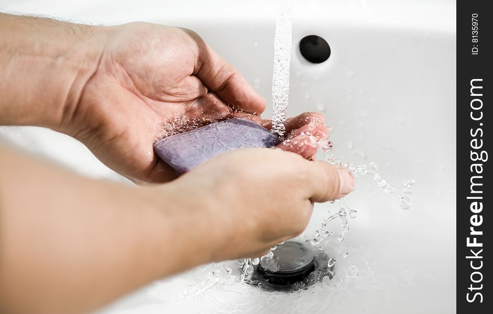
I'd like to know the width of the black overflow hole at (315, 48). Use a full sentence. The black overflow hole at (315, 48) is approximately 2.9 cm in width.
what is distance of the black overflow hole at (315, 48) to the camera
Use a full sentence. Along the camera's viewing axis, the black overflow hole at (315, 48) is 69.9 cm out.
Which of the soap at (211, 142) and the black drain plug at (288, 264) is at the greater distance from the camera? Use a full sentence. Comparing the soap at (211, 142) with the black drain plug at (288, 264), the object at greater depth is the black drain plug.
